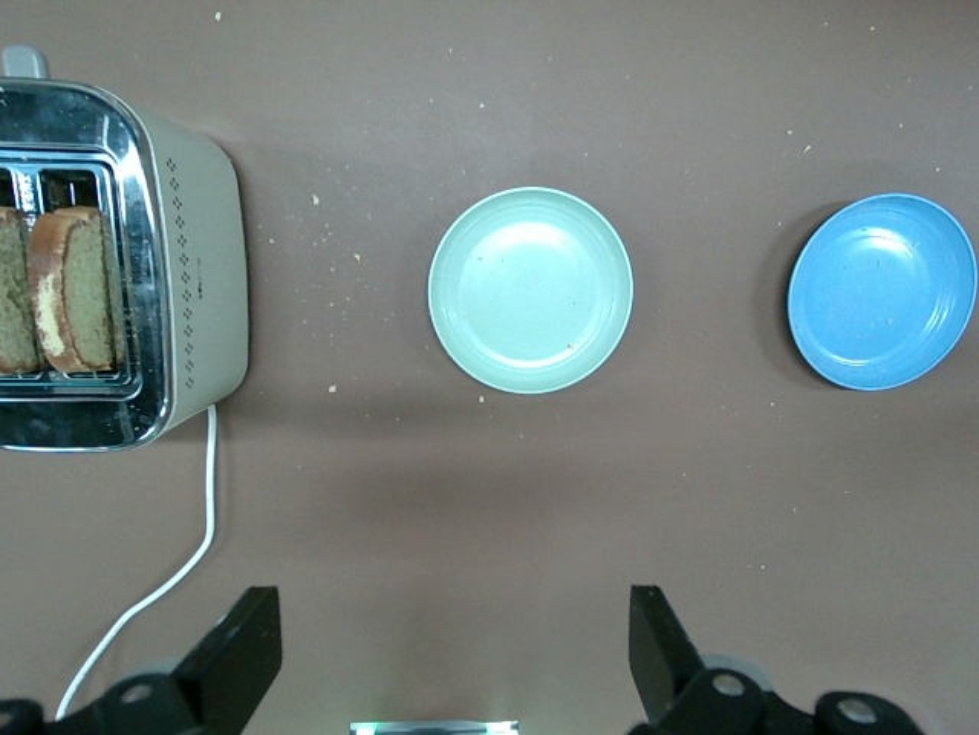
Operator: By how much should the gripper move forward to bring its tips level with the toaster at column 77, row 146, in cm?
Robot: 23.0 cm
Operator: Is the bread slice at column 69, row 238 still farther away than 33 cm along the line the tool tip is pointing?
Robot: Nope
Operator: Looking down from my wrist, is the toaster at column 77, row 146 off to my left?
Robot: Yep
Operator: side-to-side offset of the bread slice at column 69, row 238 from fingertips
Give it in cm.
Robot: Left 24.8 cm
